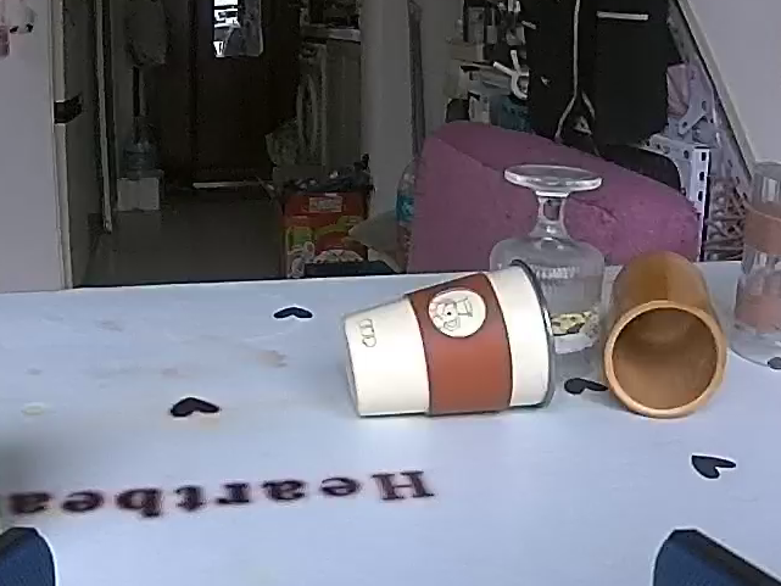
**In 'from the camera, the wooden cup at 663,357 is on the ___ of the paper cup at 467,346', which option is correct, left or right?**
Right.

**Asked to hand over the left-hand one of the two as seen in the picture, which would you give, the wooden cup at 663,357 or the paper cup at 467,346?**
The paper cup.

